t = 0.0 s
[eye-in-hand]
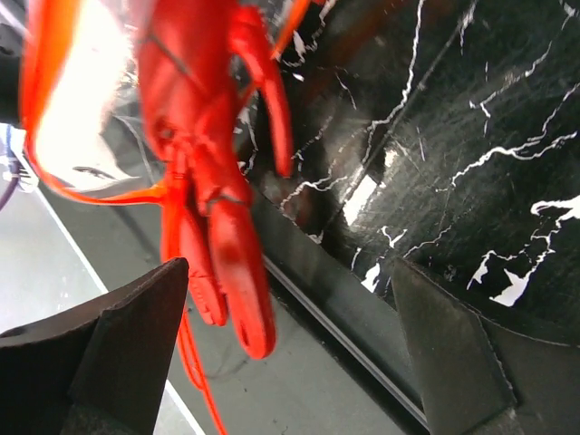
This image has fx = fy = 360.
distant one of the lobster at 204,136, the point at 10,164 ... The point at 10,164
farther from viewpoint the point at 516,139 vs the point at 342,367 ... The point at 342,367
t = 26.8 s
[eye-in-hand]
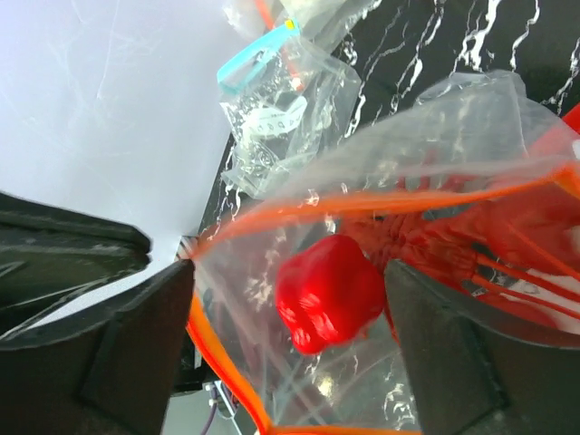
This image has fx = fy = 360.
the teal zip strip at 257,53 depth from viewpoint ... 0.434 m
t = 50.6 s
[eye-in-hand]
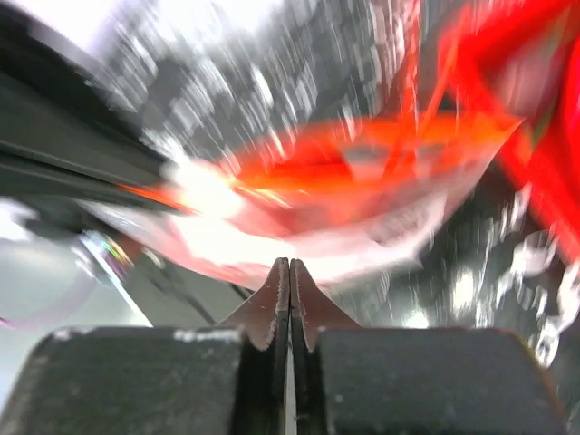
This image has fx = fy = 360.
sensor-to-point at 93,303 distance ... 0.530 m
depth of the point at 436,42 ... 0.380 m
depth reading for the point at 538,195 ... 0.320 m
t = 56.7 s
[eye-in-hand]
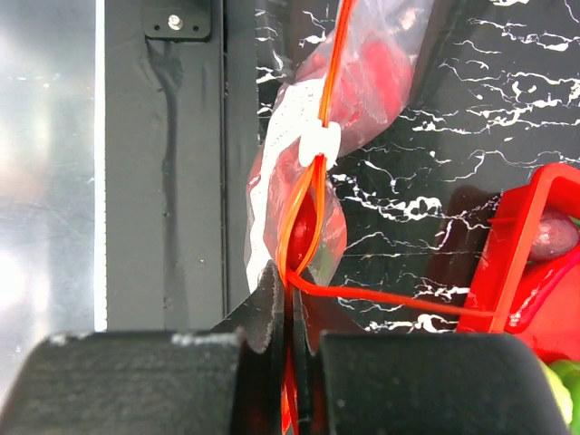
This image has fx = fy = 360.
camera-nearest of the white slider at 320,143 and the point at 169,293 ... The white slider at 320,143
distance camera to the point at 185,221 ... 0.371 m
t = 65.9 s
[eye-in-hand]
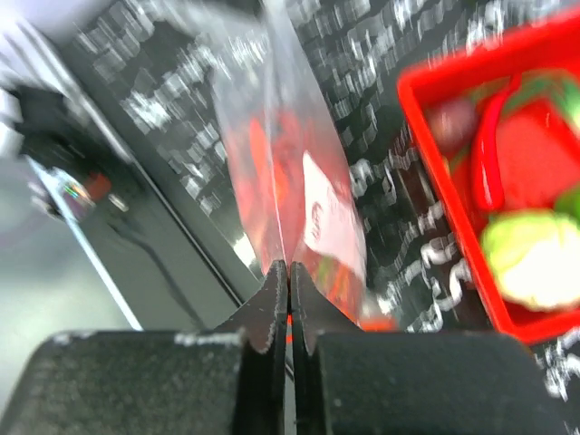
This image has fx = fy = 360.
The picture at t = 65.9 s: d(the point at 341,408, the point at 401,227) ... 0.422 m
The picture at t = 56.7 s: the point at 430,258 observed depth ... 0.395 m
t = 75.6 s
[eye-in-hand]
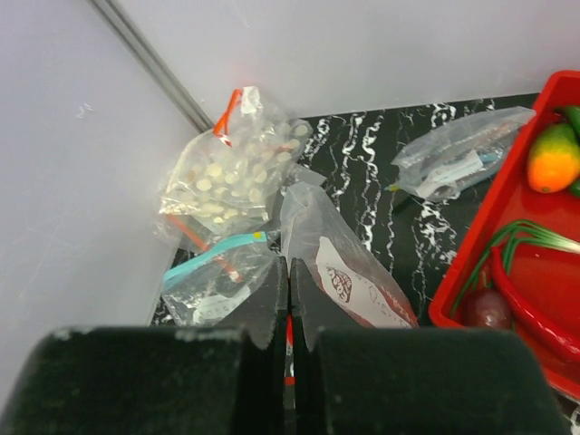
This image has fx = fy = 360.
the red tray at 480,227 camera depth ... 0.463 m
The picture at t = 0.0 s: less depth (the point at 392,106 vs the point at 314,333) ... The point at 392,106
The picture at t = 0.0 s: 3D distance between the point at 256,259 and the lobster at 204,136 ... 0.056 m
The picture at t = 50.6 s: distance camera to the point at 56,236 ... 0.389 m
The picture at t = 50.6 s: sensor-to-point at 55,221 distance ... 0.375 m
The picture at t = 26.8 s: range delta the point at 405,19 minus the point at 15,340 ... 0.311 m
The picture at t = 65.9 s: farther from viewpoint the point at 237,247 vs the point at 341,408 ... The point at 237,247
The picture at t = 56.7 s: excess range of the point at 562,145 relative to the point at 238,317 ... 0.331 m
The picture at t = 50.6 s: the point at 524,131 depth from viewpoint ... 0.300 m
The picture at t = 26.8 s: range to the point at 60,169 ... 0.581 m
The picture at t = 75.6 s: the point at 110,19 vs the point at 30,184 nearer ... The point at 30,184
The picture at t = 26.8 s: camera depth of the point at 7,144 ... 0.529 m
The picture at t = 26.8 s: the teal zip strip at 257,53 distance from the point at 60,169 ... 0.391 m
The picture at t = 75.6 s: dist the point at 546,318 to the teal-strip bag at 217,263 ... 0.466 m
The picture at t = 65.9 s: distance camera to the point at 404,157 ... 0.449 m
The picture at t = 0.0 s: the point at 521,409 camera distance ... 0.067 m
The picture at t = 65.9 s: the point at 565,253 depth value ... 0.309 m
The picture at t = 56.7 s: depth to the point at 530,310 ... 0.363 m
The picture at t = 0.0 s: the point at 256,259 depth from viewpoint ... 0.153 m
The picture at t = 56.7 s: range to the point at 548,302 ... 0.403 m
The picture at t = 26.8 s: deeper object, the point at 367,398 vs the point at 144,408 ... The point at 367,398
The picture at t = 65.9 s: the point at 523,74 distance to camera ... 0.420 m
